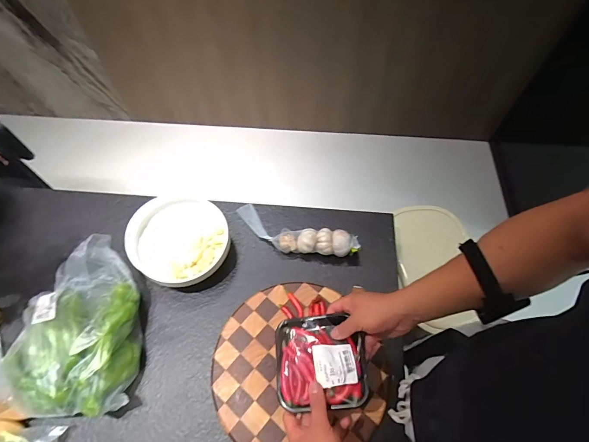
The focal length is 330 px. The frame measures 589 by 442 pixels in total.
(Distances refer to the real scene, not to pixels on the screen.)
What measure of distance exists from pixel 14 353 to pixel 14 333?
0.318 ft

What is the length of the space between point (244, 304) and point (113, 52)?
1691 mm

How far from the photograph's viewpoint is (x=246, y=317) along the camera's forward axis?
0.664 m

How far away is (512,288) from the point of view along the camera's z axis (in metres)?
0.435

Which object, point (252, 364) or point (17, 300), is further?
point (17, 300)

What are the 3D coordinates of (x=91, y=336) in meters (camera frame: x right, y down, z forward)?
(-0.357, 0.204, 0.574)

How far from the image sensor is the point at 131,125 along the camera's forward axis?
2064mm

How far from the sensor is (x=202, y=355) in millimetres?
652

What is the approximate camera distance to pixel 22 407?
0.559 metres

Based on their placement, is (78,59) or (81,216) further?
(78,59)

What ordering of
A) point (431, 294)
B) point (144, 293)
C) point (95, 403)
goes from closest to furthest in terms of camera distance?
1. point (431, 294)
2. point (95, 403)
3. point (144, 293)

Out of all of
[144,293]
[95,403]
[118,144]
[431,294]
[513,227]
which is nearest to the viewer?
[513,227]

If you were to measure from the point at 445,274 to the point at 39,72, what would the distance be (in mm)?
2302

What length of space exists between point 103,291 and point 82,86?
1.779 meters

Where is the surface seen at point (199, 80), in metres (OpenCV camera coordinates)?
(-0.551, -0.809, 1.902)

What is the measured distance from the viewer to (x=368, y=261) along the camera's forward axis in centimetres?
75.8

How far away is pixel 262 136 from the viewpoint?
2.187m

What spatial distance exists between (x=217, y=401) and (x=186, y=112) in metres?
1.888

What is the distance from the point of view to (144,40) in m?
1.637

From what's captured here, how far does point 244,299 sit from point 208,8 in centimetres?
141.3

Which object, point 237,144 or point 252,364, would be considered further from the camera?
point 237,144

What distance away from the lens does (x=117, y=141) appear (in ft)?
6.743

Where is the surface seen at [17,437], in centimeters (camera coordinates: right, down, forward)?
(-46.1, 36.1, 54.0)
